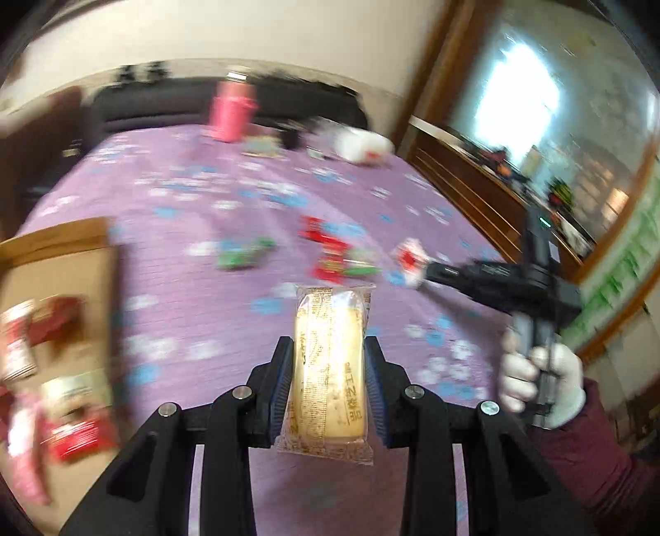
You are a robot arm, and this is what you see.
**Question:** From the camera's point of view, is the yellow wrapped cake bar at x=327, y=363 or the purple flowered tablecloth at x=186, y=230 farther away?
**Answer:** Probably the purple flowered tablecloth.

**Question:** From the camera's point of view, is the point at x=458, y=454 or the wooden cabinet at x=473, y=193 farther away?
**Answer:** Probably the wooden cabinet at x=473, y=193.

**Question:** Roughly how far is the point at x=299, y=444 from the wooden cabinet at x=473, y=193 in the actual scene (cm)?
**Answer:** That's roughly 120.6 cm.

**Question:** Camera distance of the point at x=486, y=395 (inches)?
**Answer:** Somewhere near 8.8 in.

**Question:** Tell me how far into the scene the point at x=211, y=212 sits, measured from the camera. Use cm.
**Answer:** Looks like 30.2 cm.

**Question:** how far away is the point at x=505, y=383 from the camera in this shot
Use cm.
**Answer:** 18.4 cm from the camera.

